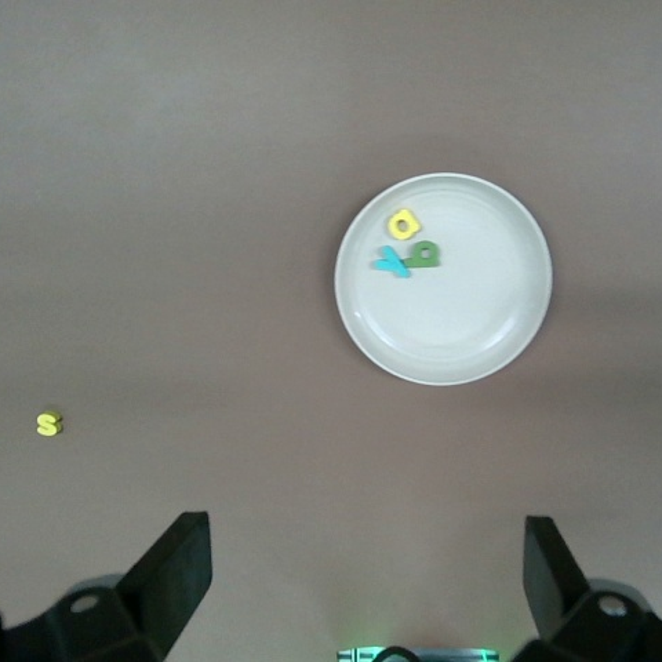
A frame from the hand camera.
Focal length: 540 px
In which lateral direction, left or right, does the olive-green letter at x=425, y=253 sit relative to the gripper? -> right
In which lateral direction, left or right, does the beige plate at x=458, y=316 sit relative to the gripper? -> right
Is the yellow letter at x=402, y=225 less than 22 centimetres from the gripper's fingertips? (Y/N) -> N
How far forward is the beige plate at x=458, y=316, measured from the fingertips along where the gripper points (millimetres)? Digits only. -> 361
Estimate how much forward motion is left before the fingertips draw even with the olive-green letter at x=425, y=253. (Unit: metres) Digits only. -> 0.351
